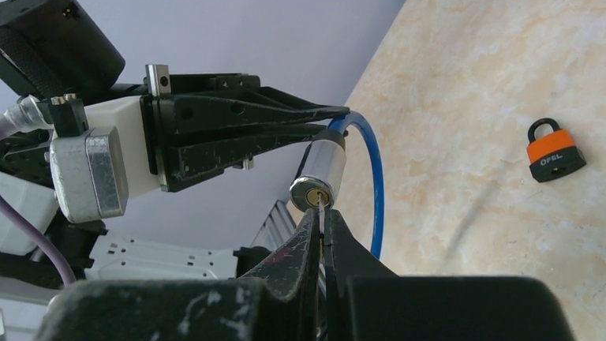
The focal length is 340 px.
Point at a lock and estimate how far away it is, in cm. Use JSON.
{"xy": [554, 154], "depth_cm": 33.5}
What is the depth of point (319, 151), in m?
0.19
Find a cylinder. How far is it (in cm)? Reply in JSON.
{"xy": [316, 182], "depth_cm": 16.8}
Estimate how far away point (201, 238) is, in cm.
83.1
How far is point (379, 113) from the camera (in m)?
0.66
